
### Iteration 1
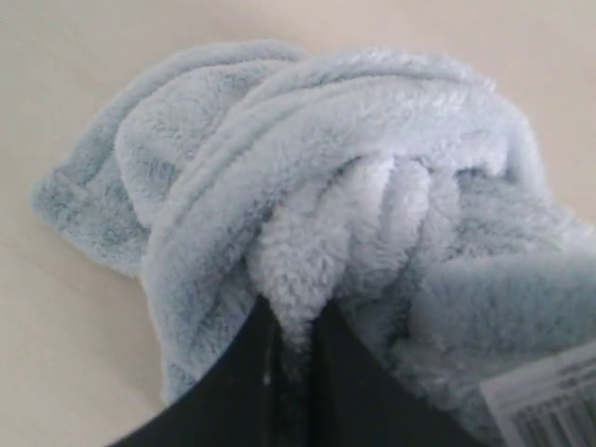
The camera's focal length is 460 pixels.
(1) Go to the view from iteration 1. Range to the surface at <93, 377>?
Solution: about 18.1 centimeters

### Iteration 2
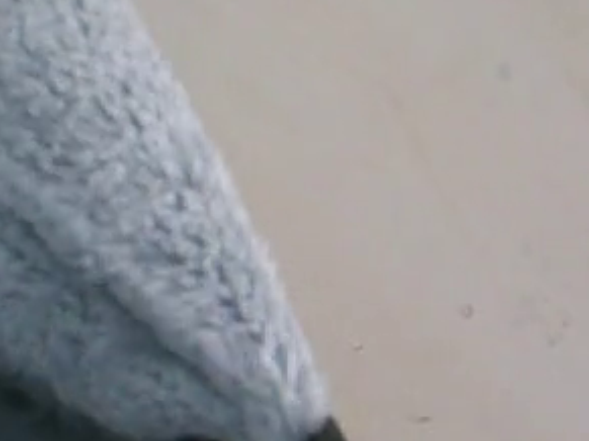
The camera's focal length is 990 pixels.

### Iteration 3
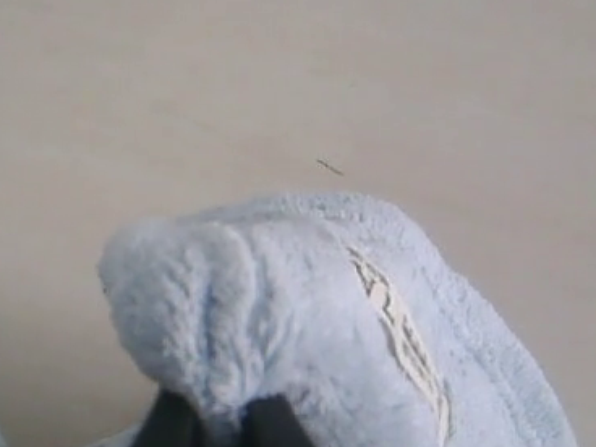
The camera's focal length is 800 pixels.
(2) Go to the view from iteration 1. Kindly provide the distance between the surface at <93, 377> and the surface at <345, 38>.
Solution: about 18.2 centimeters

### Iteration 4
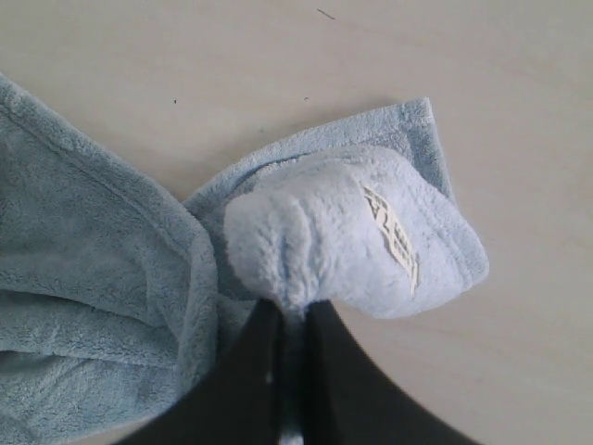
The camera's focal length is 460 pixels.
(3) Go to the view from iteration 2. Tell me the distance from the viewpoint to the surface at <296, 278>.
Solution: about 29.5 centimeters
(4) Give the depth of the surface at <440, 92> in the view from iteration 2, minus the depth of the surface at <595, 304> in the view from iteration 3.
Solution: -13.1 centimeters
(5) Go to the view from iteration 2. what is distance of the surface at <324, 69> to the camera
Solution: about 29.5 centimeters
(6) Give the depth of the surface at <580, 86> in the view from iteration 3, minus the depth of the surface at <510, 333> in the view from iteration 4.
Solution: 18.5 centimeters
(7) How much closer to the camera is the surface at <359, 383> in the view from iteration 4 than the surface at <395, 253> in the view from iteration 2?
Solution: 21.9 centimeters
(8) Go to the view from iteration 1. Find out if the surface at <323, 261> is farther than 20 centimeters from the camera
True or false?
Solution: false
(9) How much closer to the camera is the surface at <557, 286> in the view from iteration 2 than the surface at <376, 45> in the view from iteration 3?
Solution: 22.2 centimeters
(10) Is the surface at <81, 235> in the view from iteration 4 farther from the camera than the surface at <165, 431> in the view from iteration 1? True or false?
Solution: true
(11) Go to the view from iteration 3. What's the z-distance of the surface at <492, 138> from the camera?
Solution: about 47.7 centimeters
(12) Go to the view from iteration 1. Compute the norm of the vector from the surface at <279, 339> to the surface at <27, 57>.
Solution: about 19.1 centimeters
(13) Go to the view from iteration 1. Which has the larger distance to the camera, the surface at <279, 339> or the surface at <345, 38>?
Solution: the surface at <345, 38>
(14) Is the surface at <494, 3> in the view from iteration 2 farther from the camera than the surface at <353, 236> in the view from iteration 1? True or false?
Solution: true
